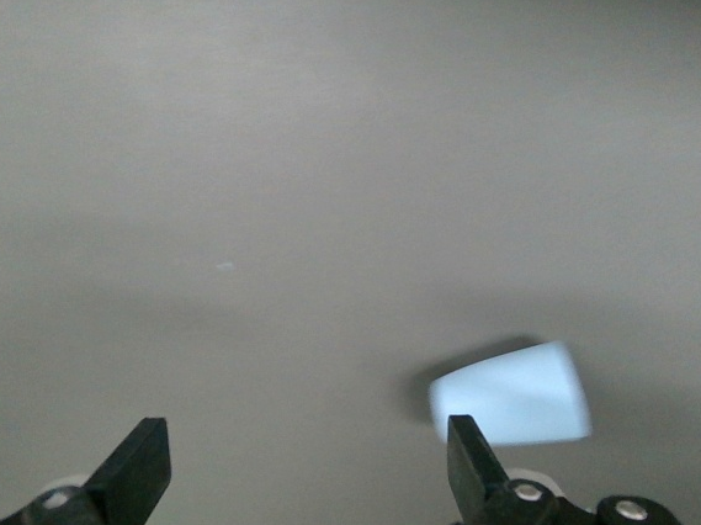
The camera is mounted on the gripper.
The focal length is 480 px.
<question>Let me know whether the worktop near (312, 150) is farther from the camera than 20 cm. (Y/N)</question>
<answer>Y.</answer>
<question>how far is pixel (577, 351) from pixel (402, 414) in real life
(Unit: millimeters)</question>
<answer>That's roughly 167 mm.</answer>
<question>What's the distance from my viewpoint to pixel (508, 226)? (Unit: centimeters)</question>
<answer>I'd say 40.8 cm.</answer>
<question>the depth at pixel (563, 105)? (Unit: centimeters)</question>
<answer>Somewhere near 38.5 cm.</answer>
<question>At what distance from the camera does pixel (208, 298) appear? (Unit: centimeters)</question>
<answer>Its depth is about 45.0 cm.</answer>
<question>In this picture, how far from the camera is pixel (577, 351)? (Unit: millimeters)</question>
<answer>About 421 mm from the camera.</answer>
